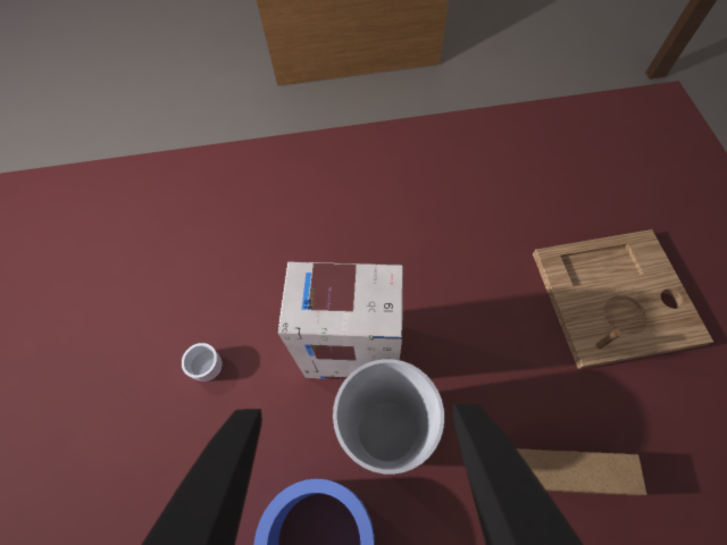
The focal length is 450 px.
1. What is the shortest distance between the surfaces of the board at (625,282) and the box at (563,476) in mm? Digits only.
84
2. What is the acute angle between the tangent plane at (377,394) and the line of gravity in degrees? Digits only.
8
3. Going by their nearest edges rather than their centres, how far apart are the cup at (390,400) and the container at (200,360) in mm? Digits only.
150
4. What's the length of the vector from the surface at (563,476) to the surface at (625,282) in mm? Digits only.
226
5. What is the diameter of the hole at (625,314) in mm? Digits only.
44
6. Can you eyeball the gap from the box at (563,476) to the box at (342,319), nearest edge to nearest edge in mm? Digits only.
113
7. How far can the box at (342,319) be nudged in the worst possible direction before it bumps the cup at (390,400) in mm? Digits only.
6
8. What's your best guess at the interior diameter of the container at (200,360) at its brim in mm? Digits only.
31
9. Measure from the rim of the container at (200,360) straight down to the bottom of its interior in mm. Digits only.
18
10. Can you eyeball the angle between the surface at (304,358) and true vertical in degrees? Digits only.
0
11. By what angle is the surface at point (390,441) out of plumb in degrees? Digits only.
90
